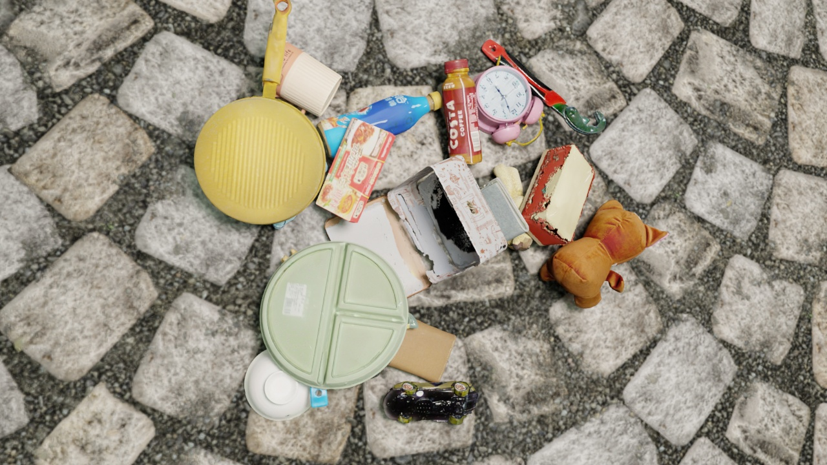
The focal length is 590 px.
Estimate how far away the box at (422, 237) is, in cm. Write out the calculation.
Edges: (330, 240), (467, 166)
Actual size: about 25.7 cm
Size in pixels = sqrt((467 - 330)^2 + (240 - 166)^2) = 156 px
Depth = focal length * actual size / size in pixels = 590 * 25.7 / 156 = 97.2 cm
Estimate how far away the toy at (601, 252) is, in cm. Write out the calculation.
Edges: (641, 219), (575, 304)
Actual size: about 18.5 cm
Size in pixels = sqrt((641 - 575)^2 + (304 - 219)^2) = 108 px
Depth = focal length * actual size / size in pixels = 590 * 18.5 / 108 = 101.1 cm
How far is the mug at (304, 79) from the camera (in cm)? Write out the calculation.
Edges: (283, 55), (339, 86)
Actual size: about 10.6 cm
Size in pixels = sqrt((339 - 283)^2 + (86 - 55)^2) = 64 px
Depth = focal length * actual size / size in pixels = 590 * 10.6 / 64 = 97.7 cm
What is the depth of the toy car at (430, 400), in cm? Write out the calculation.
Edges: (382, 402), (477, 402)
Actual size: about 15.5 cm
Size in pixels = 477 - 382 = 95 px
Depth = focal length * actual size / size in pixels = 590 * 15.5 / 95 = 96.3 cm
